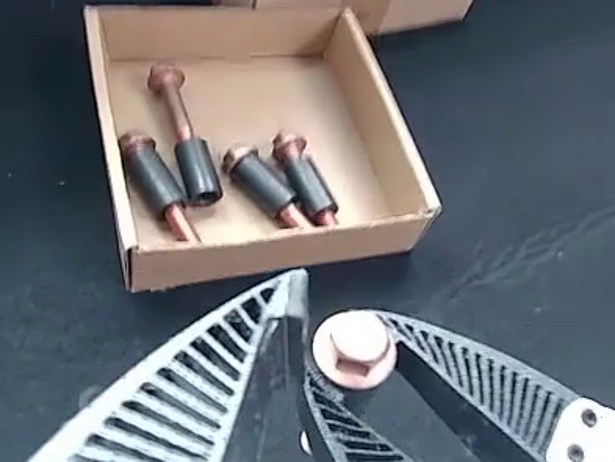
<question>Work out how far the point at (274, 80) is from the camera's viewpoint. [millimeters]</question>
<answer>The point at (274, 80) sits about 431 millimeters away.</answer>
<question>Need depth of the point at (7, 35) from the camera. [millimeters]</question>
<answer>About 411 millimeters.</answer>
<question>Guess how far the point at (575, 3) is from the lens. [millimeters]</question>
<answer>571 millimeters.</answer>
